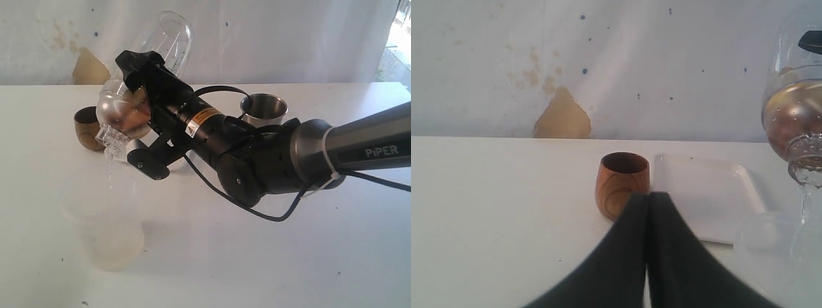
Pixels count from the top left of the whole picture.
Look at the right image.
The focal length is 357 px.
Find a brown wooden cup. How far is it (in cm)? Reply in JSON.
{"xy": [622, 185], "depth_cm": 39.6}
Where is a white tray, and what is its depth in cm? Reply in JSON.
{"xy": [717, 191], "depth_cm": 50.1}
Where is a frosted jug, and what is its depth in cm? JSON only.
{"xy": [818, 250], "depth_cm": 40.0}
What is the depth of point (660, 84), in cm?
63.6
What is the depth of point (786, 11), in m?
0.62
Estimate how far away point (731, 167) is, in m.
0.58
